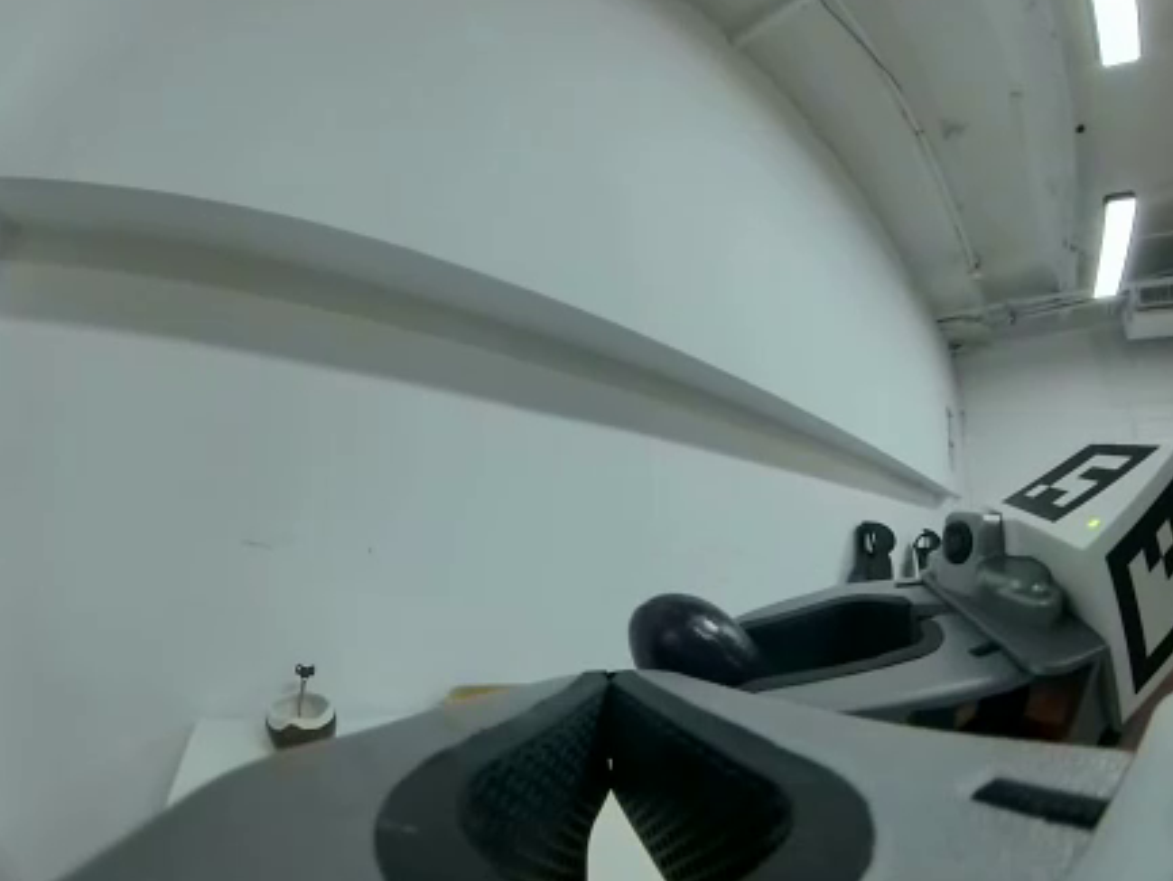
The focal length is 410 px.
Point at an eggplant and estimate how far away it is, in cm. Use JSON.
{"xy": [689, 641], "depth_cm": 13.0}
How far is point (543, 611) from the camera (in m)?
0.805
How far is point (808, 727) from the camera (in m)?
0.066
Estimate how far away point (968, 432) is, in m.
3.398
